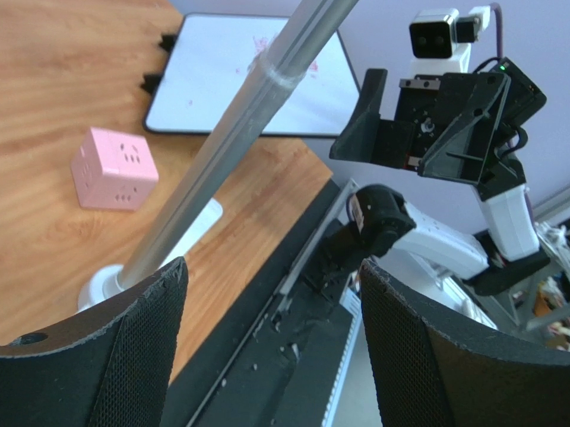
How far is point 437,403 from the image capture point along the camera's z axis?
0.08 metres

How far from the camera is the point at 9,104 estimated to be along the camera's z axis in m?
0.39

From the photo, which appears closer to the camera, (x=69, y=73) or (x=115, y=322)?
(x=115, y=322)

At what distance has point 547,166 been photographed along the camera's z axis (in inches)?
30.06

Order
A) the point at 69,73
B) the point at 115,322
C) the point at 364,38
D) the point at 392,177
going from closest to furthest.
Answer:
the point at 115,322
the point at 69,73
the point at 364,38
the point at 392,177

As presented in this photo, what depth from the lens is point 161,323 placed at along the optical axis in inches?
4.34

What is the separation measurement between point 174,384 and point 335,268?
31.5 cm

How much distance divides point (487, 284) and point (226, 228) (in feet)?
1.46

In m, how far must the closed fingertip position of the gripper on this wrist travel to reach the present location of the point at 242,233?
0.38

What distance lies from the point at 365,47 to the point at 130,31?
0.44m

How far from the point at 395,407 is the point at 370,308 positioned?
0.03 m

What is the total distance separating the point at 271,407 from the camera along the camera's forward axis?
0.38 meters

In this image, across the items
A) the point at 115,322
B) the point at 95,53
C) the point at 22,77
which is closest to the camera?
the point at 115,322

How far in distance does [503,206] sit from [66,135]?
561mm

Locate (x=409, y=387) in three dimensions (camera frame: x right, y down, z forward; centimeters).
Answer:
(2.9, 4.1, 9.1)

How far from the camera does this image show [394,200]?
21.65 inches

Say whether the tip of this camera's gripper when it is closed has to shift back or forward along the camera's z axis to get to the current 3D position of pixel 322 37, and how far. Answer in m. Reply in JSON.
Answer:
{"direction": "forward", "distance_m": 0.038}

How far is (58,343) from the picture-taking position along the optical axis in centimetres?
6.7

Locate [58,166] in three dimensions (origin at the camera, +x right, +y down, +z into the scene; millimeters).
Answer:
(-233, -48, 387)

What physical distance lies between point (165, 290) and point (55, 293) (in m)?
0.26

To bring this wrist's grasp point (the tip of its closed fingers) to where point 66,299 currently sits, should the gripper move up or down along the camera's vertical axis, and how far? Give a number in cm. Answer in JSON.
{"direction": "down", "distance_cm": 5.1}

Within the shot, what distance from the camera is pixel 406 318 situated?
9.4 centimetres

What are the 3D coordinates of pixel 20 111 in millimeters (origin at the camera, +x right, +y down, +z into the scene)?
(-279, -107, 395)

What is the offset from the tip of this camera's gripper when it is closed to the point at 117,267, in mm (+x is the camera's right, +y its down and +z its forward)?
(-143, 27, 184)

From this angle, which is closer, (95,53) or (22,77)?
(22,77)

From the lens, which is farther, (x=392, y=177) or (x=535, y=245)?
(x=392, y=177)

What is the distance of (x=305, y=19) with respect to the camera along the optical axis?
0.589 feet
